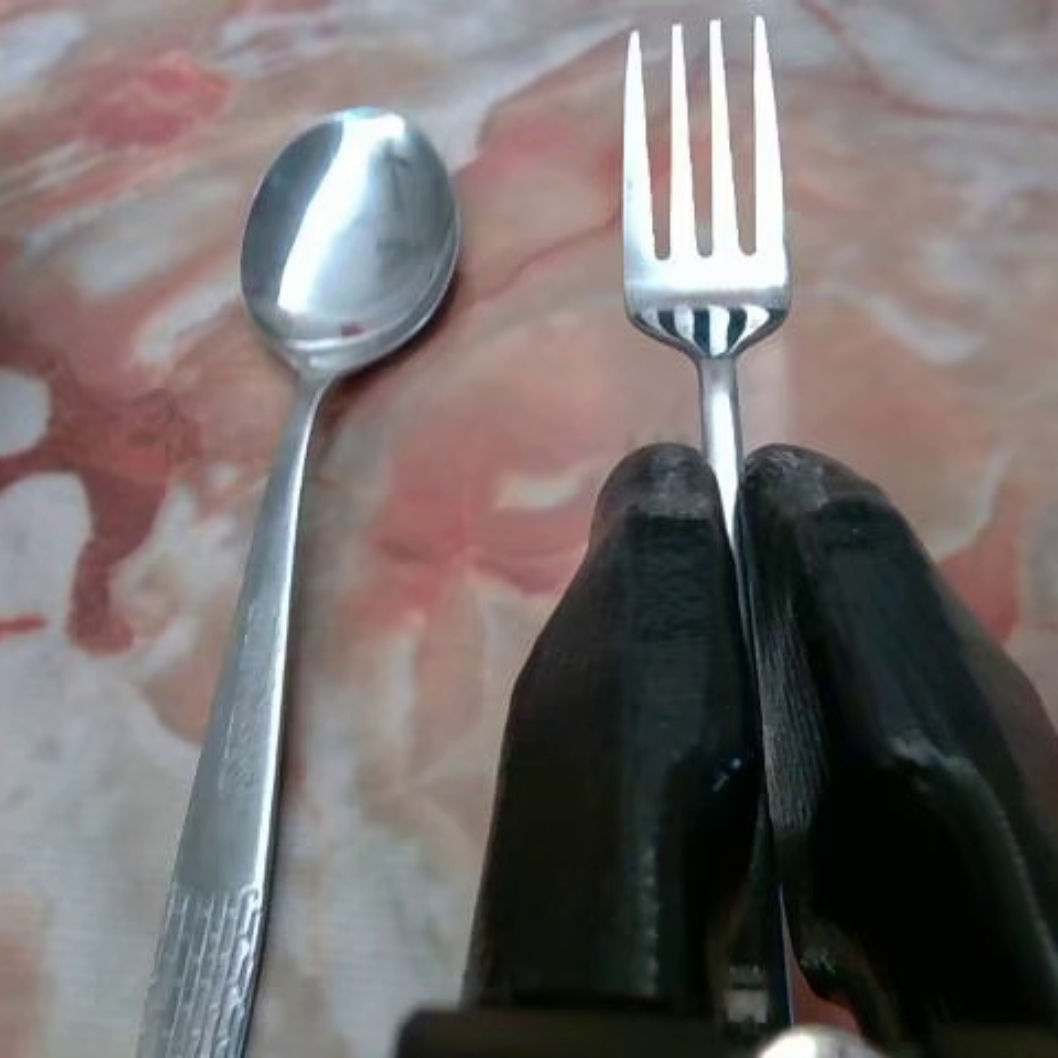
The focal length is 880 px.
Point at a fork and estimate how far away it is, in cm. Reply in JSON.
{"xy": [713, 303], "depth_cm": 11.2}
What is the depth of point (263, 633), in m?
0.135
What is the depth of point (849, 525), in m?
0.071
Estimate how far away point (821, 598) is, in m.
0.066
